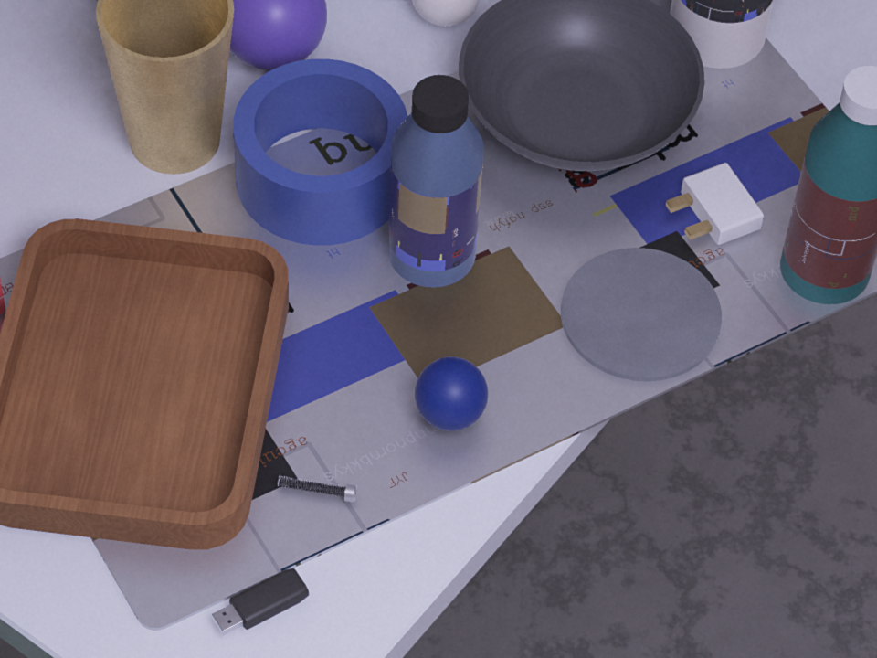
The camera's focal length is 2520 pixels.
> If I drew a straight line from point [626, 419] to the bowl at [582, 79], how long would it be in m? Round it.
roughly 1.0 m
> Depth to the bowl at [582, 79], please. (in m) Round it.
roughly 1.5 m
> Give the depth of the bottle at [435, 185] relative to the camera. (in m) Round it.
roughly 1.4 m
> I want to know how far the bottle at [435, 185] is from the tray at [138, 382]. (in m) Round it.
roughly 0.2 m
